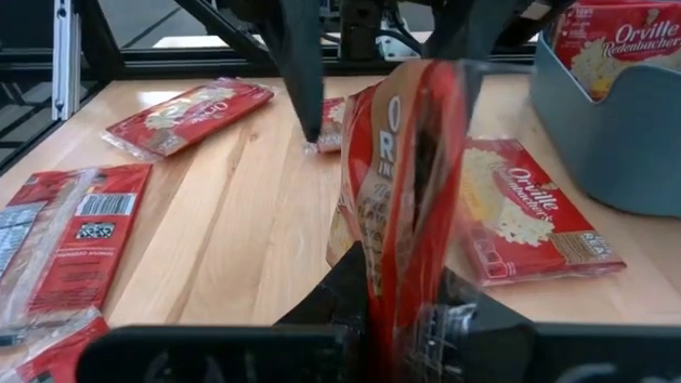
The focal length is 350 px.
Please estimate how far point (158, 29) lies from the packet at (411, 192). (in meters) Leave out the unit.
3.814
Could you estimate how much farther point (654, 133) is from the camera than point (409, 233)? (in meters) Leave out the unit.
0.162
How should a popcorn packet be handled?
Grip gently, without crushing or tearing it.
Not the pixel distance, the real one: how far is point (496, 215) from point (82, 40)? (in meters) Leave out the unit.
0.535
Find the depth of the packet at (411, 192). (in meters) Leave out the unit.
0.066
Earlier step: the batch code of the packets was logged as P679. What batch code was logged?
The logged batch code was P679.
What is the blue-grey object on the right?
It is an open bin with red packets in it.
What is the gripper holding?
It is holding a red Orville Redenbacher's popcorn packet.
